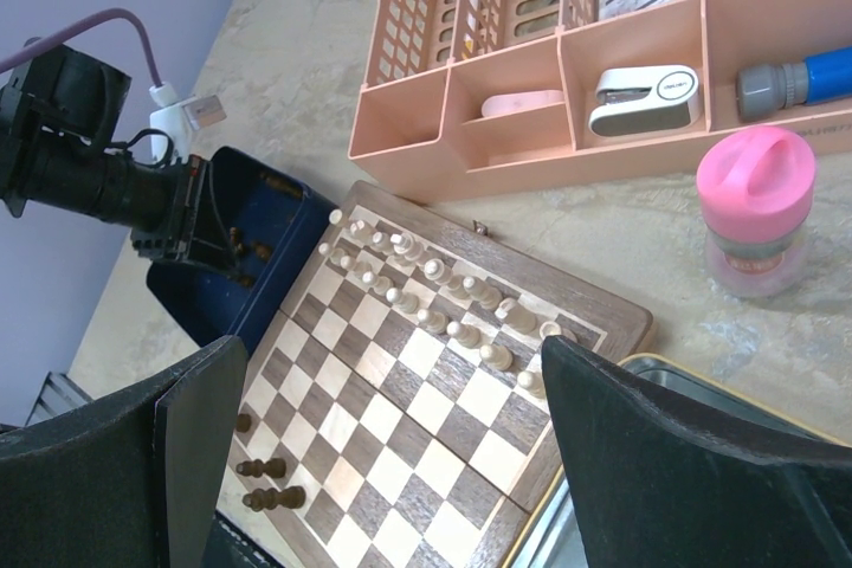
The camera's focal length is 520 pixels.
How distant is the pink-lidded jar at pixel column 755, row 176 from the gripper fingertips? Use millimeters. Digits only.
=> 165
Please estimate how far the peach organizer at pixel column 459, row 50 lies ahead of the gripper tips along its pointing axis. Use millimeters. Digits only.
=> 305
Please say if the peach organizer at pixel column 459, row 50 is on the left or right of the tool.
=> right
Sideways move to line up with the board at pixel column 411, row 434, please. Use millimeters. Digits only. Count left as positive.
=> -11
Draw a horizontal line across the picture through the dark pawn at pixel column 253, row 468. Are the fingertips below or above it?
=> above
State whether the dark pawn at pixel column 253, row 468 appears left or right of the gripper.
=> left
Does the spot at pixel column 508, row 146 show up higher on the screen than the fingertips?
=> yes
